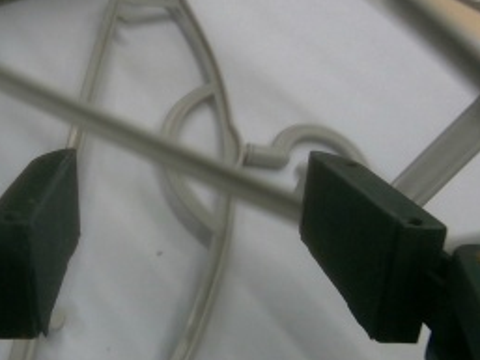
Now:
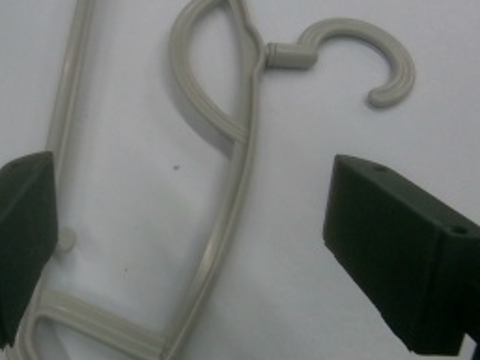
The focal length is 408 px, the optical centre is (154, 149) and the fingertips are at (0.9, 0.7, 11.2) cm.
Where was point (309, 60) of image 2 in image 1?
[281, 161]
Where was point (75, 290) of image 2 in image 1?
out of view
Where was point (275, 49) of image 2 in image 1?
[253, 149]
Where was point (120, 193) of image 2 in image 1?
[108, 274]
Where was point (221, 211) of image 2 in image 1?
[200, 292]
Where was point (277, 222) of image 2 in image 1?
[247, 312]
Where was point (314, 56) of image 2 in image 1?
[286, 158]
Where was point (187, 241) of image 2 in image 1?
[166, 323]
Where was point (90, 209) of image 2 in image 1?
[79, 288]
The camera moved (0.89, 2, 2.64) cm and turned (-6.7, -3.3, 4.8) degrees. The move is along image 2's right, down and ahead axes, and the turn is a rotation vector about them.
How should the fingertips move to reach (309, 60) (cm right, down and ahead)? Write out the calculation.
Match in image 1: (281, 161)
Lens distortion: small
Without the rotation = (281, 161) rotated by (6.7, 3.3, -4.8) degrees = (307, 101)
Disparity in y = 101 - 60 = 41 px
Pixels from centre = 101 - 149 = -48 px
Depth = (focal length * move down - pixels from centre * move ahead) / disparity = (408 * 2 - (-48) * 2.64) / 41 = (816 - (-126.72)) / 41 = 942.72 / 41 = 23.0 cm
Right of the camera = (x - centre x) * depth / focal length = (309 - 154) * 23.0 / 408 = 8.7 cm
Down from the camera = (y - centre y) * depth / focal length = (60 - 149) * 23.0 / 408 = -5.0 cm
Offset = (right, down, depth) - fingertips = (8.7, -5.0, 23.0) - (0.9, 0.7, 11.2) = (7.8, -5.7, 11.8) cm
Would closing now pinch that exact spot? no
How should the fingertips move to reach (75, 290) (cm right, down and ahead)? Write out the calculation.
Match in image 1: out of view, so can't triangulate
Estimated depth: about 16.5 cm
Right of the camera = (x - centre x) * depth / focal length = (75 - 154) * 16.5 / 408 = -3.2 cm
Down from the camera = (y - centre y) * depth / focal length = (290 - 149) * 16.5 / 408 = 5.7 cm
Offset = (right, down, depth) - fingertips = (-3.2, 5.7, 16.5) - (0.9, 0.7, 11.2) = (-4.1, 5.0, 5.3) cm
Would closing now pinch that exact spot? no
